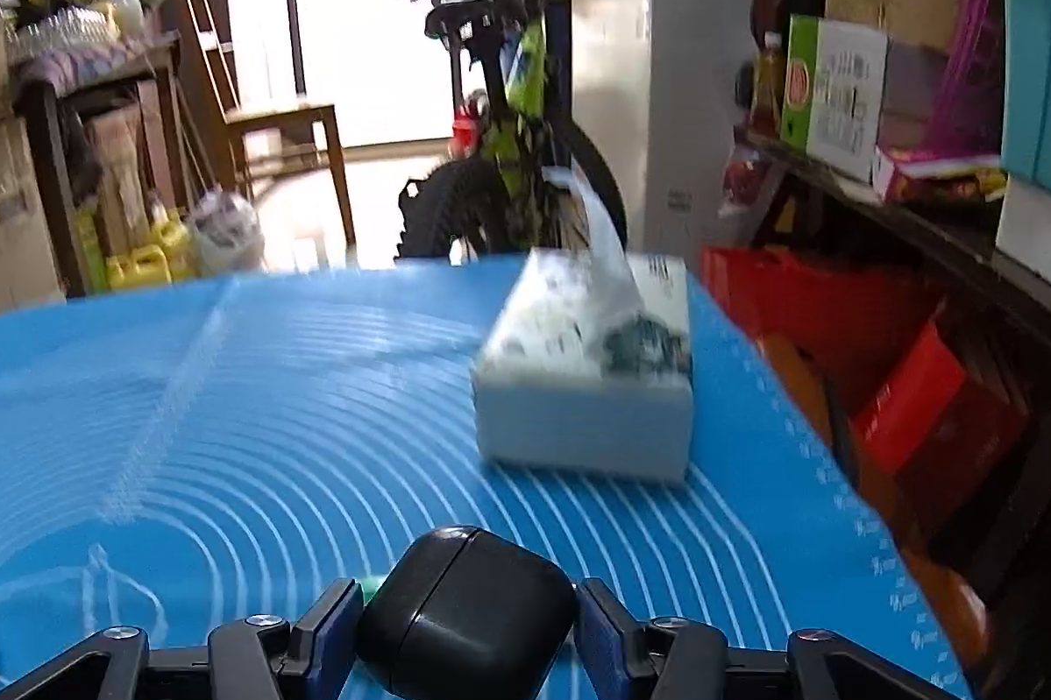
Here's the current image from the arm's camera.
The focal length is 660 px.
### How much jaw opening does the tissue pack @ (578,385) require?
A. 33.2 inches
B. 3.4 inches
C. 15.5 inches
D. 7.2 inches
B.

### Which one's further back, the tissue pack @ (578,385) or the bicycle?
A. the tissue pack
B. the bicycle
B.

